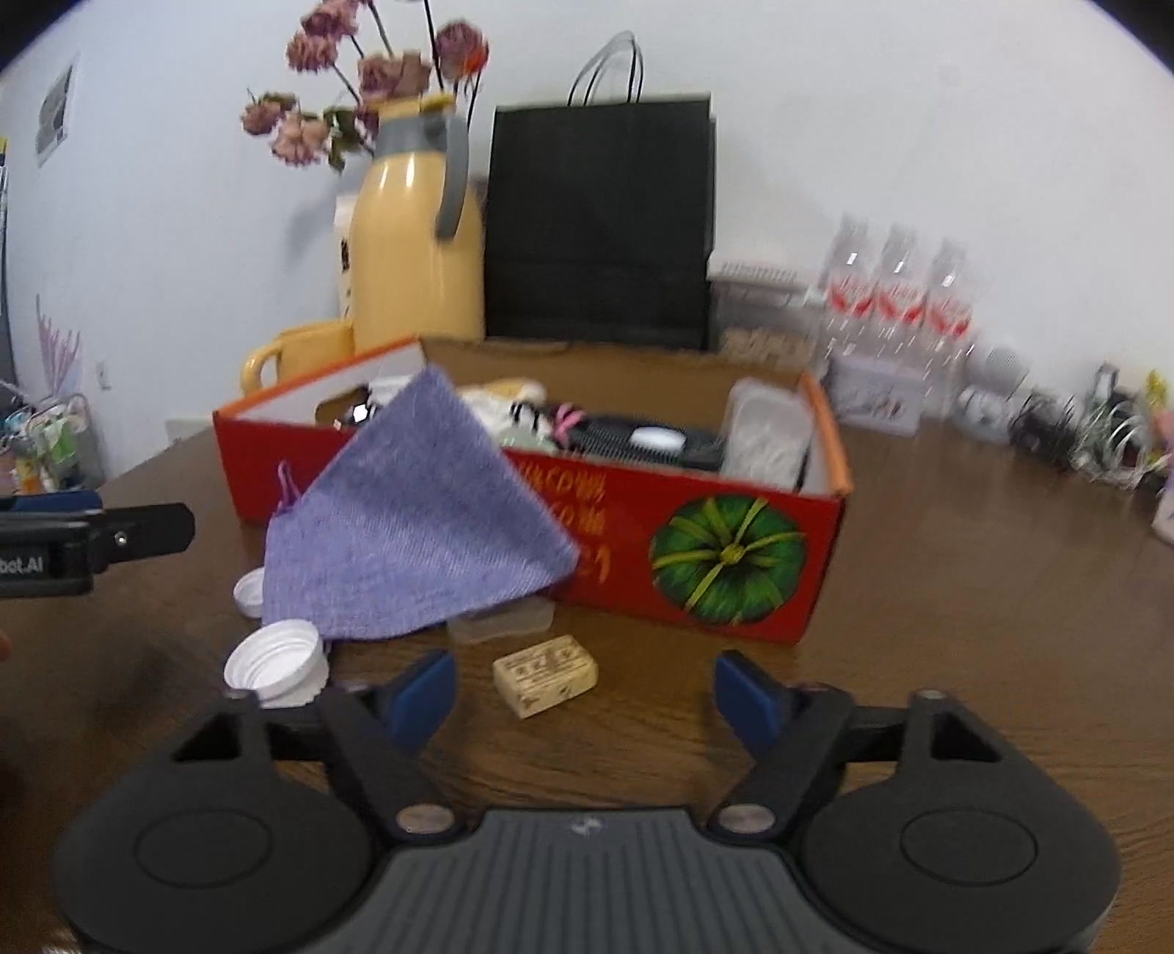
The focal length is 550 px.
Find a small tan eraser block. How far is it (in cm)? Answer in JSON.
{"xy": [548, 674], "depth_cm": 18.4}
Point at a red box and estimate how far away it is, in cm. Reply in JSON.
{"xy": [698, 548], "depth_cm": 20.2}
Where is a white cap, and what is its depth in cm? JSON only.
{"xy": [283, 664], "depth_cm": 16.9}
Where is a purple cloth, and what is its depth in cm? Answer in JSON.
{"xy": [417, 528], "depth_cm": 23.1}
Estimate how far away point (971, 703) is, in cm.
17.8
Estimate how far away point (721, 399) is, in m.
0.393
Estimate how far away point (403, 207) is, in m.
0.421
